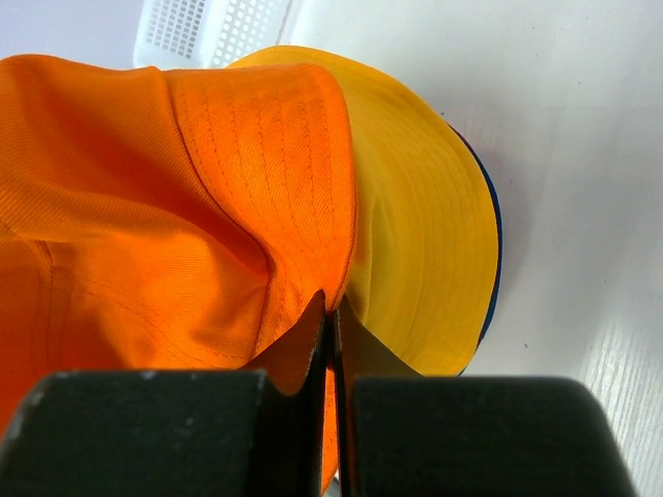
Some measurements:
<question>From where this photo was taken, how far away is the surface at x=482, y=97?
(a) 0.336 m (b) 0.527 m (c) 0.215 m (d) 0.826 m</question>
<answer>(a) 0.336 m</answer>
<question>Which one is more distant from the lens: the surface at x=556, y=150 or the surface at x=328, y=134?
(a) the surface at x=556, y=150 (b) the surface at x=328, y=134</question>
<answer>(a) the surface at x=556, y=150</answer>
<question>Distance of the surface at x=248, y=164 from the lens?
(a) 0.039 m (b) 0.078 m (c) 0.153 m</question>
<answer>(c) 0.153 m</answer>
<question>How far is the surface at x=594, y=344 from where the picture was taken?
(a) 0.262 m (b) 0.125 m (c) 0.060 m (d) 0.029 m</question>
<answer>(a) 0.262 m</answer>
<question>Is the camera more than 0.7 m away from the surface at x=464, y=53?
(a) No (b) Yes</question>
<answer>(a) No</answer>
